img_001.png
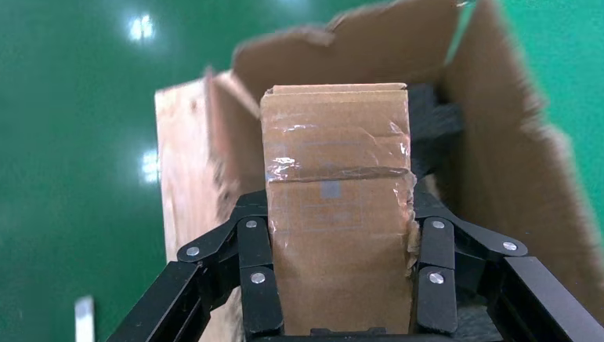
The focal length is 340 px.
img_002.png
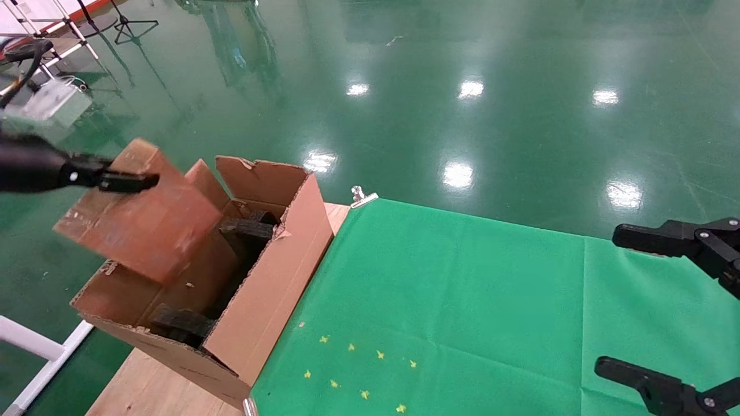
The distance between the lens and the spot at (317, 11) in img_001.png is 0.579 metres.
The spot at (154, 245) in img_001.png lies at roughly 0.550 metres from the camera.
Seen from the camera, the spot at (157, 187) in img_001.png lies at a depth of 0.569 metres.
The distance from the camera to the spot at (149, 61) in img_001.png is 0.619 metres.
